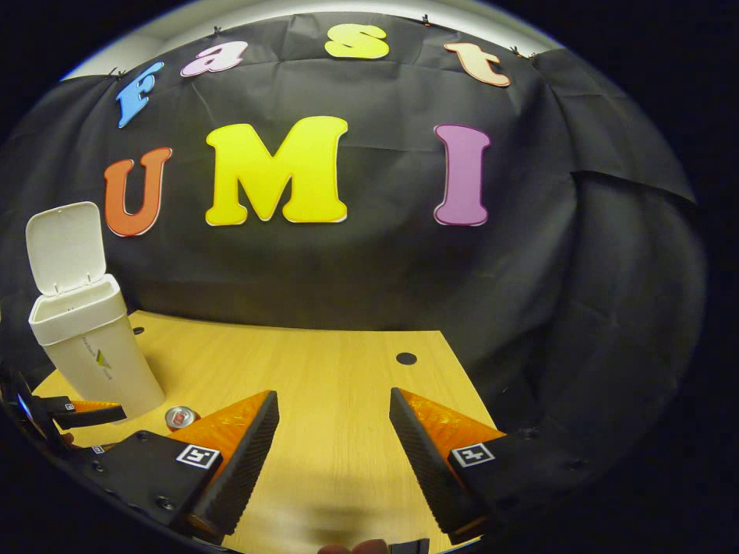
**Question:** So how far away from us is the can near column 182, row 418 in this picture?
**Answer:** 22.7cm.

**Question:** Range to the point at column 400, row 319?
**Answer:** 70.7cm.

**Question:** Okay, the point at column 245, row 393 versus the point at column 453, row 233: which one's closer to the camera?
**Answer:** The point at column 245, row 393.

**Question:** The point at column 509, row 206: more than 30cm from the lens or not?
**Answer:** Yes.

**Question:** Compute the depth of the point at column 147, row 336 in camera coordinates.
**Answer:** 52.3cm.

**Question:** How far is the point at column 338, row 422 from where the picture was taken?
**Answer:** 40.1cm.

**Question:** I'd like the distance from the camera to the point at column 362, row 329.
**Answer:** 73.4cm.

